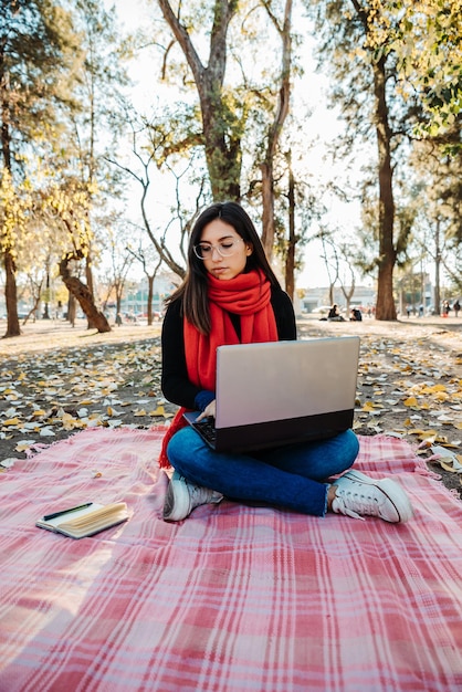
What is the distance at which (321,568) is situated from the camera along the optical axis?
63.2 inches

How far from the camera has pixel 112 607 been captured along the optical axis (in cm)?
141

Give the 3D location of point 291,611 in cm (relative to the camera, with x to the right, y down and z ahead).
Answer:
(19, 82, 139)

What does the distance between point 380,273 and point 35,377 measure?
11658 mm

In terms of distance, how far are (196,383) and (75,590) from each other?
1099mm

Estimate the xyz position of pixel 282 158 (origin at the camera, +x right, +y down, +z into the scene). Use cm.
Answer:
(186, -676, 1628)

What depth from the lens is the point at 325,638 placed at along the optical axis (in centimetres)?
128

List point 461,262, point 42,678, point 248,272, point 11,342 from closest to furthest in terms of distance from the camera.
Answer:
point 42,678
point 248,272
point 11,342
point 461,262

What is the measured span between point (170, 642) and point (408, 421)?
8.95 ft

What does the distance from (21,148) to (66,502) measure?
41.6 ft

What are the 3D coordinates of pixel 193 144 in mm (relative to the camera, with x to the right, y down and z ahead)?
(-1094, -5962, 13328)

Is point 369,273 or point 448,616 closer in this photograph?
point 448,616

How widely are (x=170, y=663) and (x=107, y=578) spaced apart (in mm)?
444

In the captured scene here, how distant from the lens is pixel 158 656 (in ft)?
4.01

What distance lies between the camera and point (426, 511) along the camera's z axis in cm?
204

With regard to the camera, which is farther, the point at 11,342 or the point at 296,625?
the point at 11,342

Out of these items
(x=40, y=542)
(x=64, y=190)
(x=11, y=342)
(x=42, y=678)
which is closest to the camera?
(x=42, y=678)

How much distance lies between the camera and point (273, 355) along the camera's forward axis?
1.75 meters

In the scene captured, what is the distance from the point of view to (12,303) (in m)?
15.1

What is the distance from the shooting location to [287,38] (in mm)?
10602

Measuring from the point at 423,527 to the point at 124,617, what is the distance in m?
1.24

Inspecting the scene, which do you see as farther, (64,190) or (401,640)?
(64,190)

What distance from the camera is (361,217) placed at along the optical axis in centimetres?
1634
